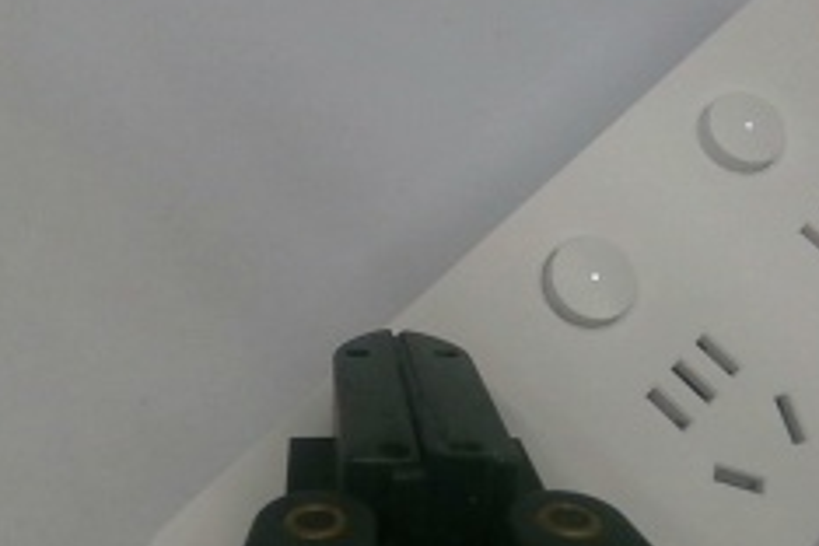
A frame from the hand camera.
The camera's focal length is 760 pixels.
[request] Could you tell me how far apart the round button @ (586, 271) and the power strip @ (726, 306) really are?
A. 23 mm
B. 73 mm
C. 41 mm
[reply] A.
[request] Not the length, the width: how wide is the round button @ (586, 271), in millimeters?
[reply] 14 mm
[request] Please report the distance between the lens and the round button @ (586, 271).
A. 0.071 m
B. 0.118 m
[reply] B.
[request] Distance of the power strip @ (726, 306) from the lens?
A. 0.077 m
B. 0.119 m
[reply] B.
